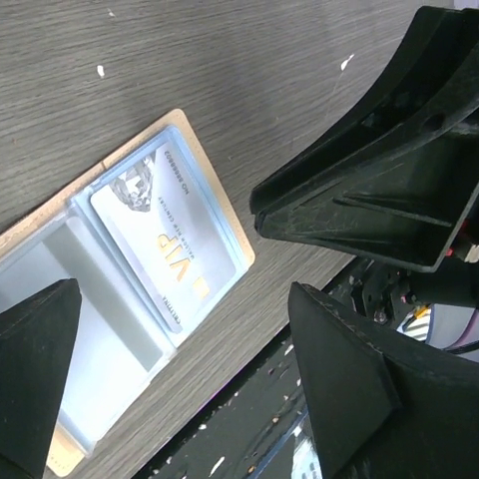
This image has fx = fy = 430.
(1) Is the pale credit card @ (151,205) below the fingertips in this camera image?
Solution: No.
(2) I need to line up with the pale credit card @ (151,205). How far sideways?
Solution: 1.6 cm left.
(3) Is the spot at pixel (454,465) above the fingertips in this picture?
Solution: No.
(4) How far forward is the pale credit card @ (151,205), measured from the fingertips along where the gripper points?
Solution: About 6.9 cm.
